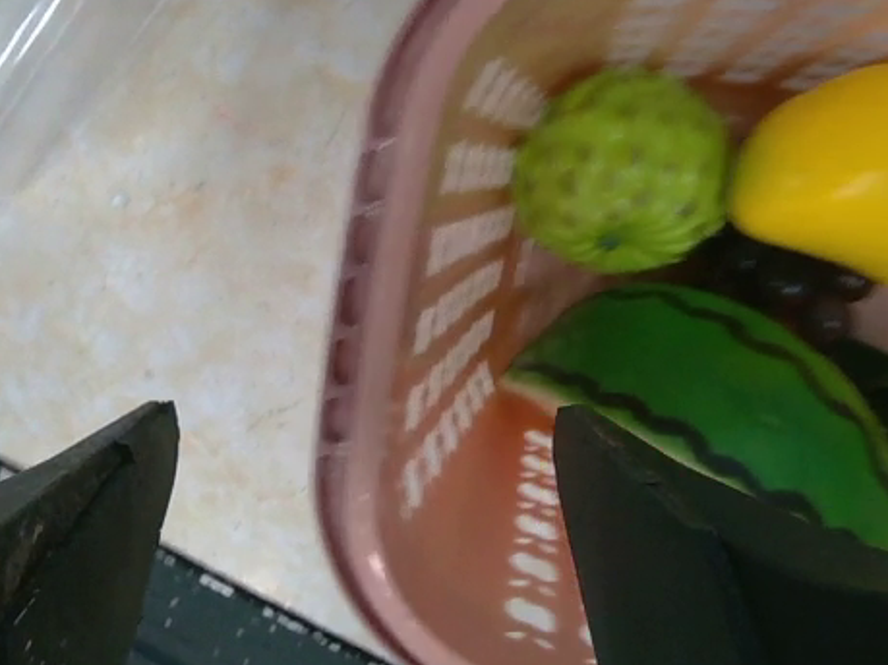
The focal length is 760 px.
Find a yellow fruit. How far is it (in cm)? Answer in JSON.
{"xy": [873, 174], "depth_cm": 22.9}
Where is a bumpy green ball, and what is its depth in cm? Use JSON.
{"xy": [620, 174], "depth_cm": 25.4}
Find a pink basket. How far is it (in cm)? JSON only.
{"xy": [469, 602], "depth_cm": 21.2}
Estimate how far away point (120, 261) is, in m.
0.385
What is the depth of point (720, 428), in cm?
22.6
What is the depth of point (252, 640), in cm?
40.7
